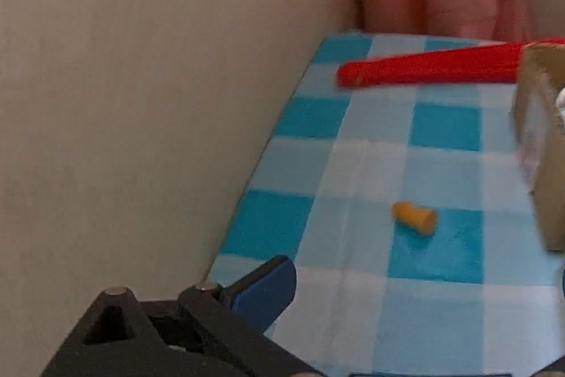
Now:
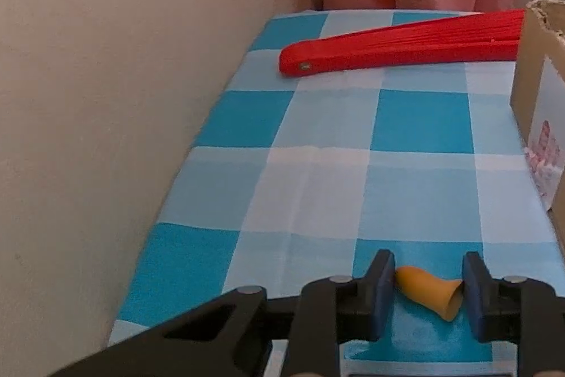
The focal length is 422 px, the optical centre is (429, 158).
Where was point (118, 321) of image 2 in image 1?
[219, 256]
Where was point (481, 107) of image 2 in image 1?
[490, 117]
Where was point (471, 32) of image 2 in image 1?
[486, 60]
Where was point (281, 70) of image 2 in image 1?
[338, 83]
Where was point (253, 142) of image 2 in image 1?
[320, 135]
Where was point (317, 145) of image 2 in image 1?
[369, 140]
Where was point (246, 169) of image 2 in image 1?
[317, 155]
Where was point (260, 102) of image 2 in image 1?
[323, 106]
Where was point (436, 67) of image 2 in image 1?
[457, 86]
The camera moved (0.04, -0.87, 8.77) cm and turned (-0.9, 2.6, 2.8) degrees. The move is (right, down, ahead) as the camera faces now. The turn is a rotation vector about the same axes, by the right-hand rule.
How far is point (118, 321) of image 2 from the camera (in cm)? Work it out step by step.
Match in image 1: (219, 256)
Lens distortion: too large to triangulate
Depth by eye ≈ 13.5 cm
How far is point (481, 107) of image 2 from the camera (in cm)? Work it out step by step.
Match in image 1: (490, 117)
Lens distortion: small
Corrected for the turn = (490, 117) rotated by (0.9, -2.6, -2.8) degrees = (468, 108)
Shift in x = 468 - 481 = -13 px
Pixels from centre = 468 - 429 = 39 px
Depth = (focal length × move right - pixels from centre × move ahead) / shift = (422 × 0.04 - 39 × 8.77) / (-13) = (16.88 - 342.03) / (-13) = -325.15 / (-13) = 25.0 cm
